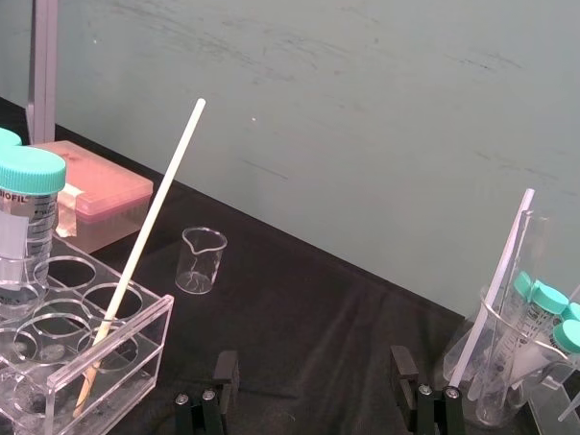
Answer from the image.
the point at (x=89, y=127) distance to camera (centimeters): 90.5
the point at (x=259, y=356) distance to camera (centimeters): 30.0
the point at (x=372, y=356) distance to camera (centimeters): 34.1
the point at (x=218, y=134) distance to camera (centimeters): 80.0
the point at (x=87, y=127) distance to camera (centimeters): 90.7
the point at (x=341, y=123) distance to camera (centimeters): 70.8
